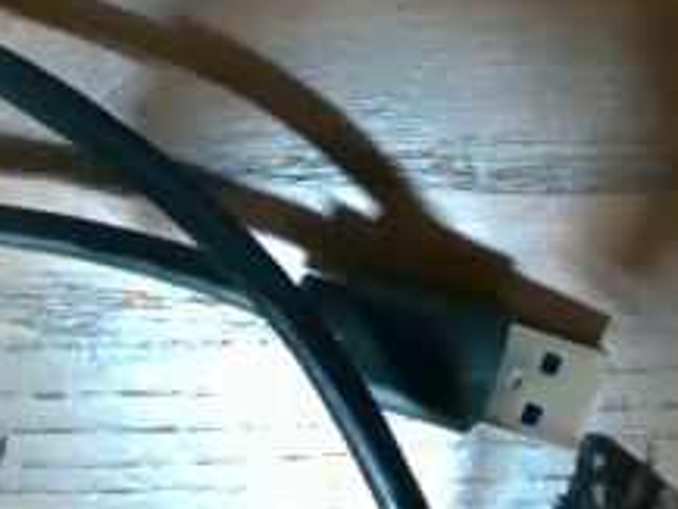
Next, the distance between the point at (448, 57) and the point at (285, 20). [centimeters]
Around 1.7 cm.
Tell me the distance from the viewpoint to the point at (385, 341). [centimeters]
Around 11.5 cm.
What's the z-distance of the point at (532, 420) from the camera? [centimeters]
Around 12.1 cm.
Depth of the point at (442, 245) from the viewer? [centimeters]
Around 11.4 cm.
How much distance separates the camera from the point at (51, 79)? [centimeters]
Around 10.5 cm.
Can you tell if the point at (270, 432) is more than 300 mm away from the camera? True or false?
False.
